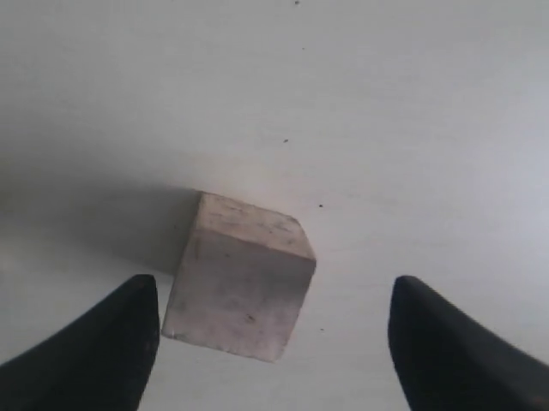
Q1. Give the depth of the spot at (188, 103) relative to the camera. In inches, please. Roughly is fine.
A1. 6 in.

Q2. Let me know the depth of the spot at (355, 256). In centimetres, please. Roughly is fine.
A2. 17 cm.

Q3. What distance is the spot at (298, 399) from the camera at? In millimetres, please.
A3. 190 mm.

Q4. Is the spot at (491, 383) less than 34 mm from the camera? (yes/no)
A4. No.

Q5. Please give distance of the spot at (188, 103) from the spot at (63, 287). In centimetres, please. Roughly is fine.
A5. 9 cm.

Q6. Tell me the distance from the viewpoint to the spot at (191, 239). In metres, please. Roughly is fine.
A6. 0.12 m.

